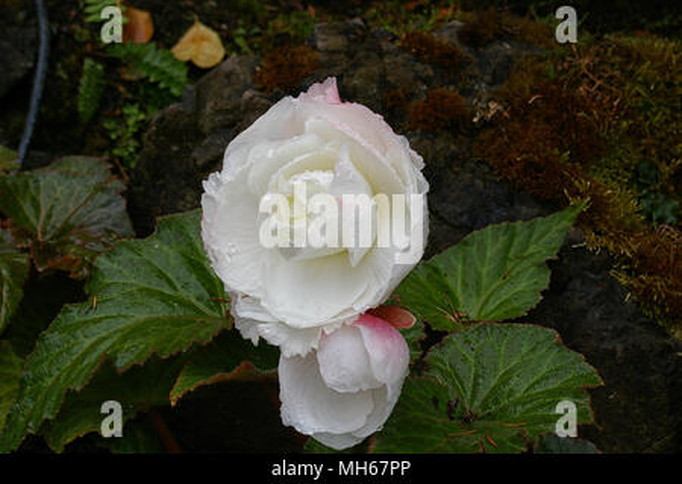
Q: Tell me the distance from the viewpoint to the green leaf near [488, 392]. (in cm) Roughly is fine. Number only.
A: 54
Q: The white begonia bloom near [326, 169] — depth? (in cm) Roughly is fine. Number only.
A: 45
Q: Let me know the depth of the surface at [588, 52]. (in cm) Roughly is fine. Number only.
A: 78
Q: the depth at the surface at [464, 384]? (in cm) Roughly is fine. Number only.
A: 54
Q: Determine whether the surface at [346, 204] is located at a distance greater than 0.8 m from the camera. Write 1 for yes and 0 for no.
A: 0
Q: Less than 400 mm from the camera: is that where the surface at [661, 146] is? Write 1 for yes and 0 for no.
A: 0
